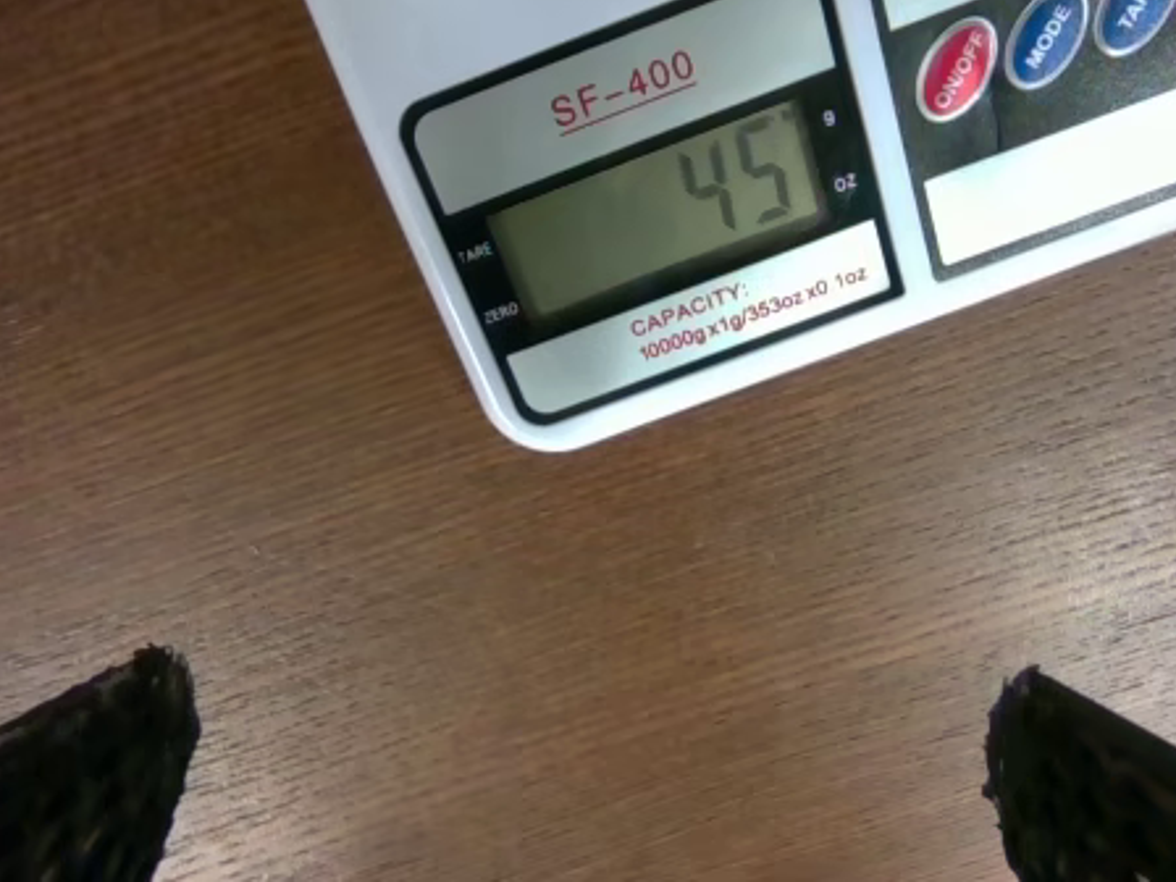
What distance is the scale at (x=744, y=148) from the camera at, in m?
0.136 metres.

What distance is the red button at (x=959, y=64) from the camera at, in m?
0.133 metres.

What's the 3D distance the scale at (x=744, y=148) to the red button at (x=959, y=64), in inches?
1.4 inches.

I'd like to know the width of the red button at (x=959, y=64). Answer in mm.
11 millimetres.

